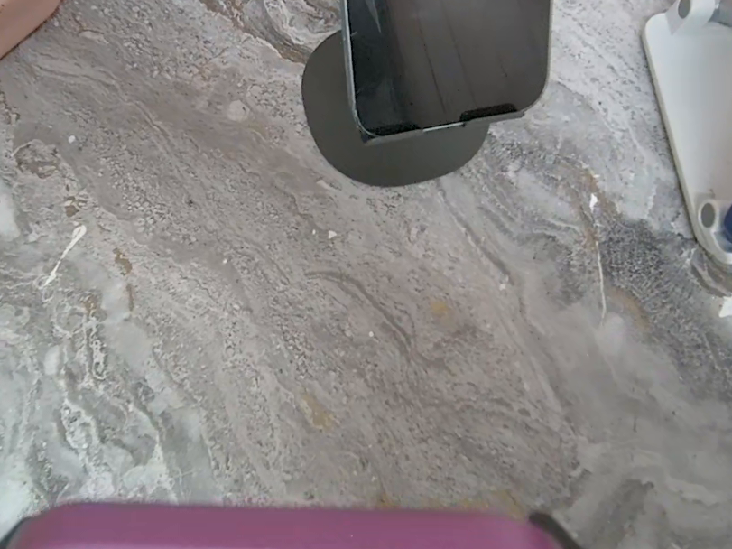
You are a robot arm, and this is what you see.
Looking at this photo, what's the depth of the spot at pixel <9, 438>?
22.3 centimetres
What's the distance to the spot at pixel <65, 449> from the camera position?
22.4 centimetres
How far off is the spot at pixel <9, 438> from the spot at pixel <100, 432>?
3.5 centimetres
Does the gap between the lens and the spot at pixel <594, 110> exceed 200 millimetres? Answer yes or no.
yes
